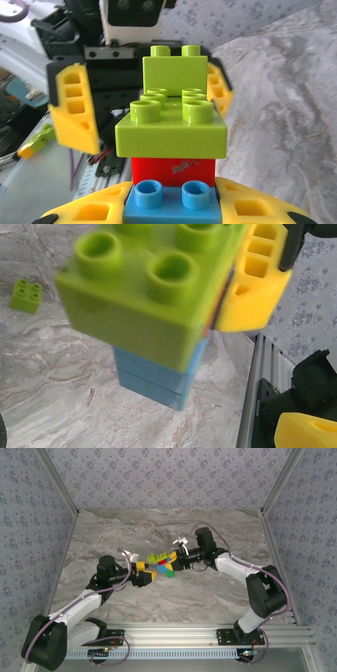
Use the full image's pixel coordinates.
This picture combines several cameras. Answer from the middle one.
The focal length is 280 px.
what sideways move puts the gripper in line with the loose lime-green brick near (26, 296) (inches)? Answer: 5.1 inches left
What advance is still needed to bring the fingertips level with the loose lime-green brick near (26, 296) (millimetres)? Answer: 240 millimetres
